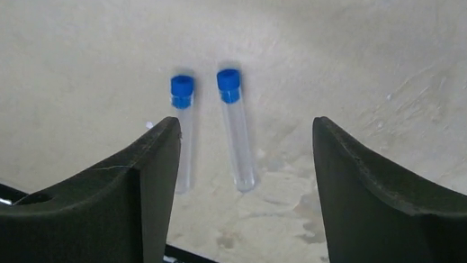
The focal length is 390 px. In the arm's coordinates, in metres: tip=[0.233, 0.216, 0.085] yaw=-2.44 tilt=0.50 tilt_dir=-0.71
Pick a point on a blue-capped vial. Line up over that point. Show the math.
Blue-capped vial: pixel (228, 76)
Spot straight below the gripper: (259, 59)
Offset right in the image ≈ -0.016 m
Offset up in the image ≈ -0.008 m
Image right, in the arm's axes = (cos(yaw), sin(yaw)) = (cos(-2.44), sin(-2.44)) = (-0.764, -0.645)
Image up, in the arm's axes = (-sin(yaw), cos(yaw)) = (0.645, -0.764)
Move = offset right · image right + offset up · image up = -0.016 · (-0.764, -0.645) + (-0.008) · (0.645, -0.764) = (0.007, 0.016) m
Goal = tip + move = (0.233, 0.216) + (0.007, 0.016) = (0.240, 0.232) m
Length of the move = √(0.007² + 0.016²) = 0.017 m
Lined up before moving (within 0.02 m)? 0.017 < 0.02, so yes
